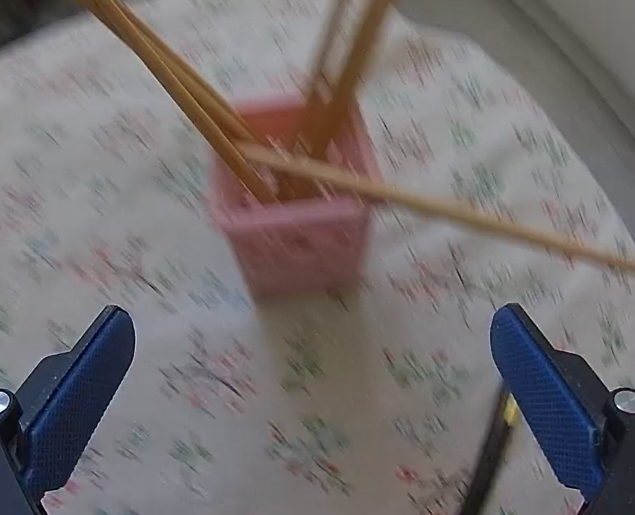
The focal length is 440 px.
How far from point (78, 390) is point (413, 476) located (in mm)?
212

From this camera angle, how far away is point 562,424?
73 mm

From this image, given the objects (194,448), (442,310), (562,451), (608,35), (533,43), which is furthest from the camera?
(533,43)

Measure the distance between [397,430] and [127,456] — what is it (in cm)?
16.3

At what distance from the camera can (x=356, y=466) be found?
23.7 cm

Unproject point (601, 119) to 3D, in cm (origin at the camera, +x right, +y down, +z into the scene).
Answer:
(57.8, -25.6, 72.3)

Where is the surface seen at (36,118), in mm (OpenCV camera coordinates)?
(-263, -119, 334)

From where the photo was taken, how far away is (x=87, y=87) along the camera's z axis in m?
0.349

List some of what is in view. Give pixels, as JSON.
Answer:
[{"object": "pink perforated holder", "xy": [294, 208]}]

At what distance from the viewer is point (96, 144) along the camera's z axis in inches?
12.75

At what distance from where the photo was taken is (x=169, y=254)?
292mm

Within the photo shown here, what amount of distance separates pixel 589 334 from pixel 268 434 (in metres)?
0.227

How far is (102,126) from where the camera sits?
1.087 feet

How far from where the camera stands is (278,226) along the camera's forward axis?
0.630 ft

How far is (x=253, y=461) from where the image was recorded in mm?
237

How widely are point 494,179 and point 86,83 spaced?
0.375 meters

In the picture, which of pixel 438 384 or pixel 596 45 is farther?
pixel 596 45

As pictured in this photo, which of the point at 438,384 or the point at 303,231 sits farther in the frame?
the point at 438,384
